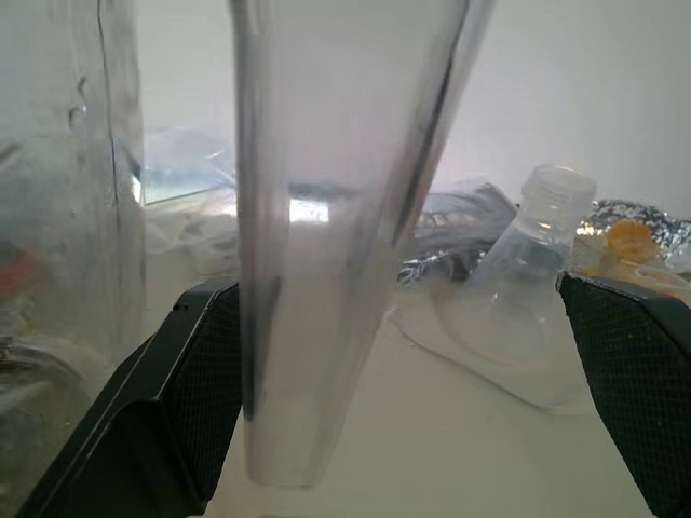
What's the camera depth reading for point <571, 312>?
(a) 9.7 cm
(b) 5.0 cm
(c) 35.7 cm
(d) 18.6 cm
a

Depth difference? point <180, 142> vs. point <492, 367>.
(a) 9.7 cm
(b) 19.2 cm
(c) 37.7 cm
a

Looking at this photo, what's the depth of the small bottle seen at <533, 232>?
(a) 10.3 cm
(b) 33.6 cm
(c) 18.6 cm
b

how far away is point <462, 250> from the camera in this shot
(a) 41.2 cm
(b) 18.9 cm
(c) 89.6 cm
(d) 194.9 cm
a

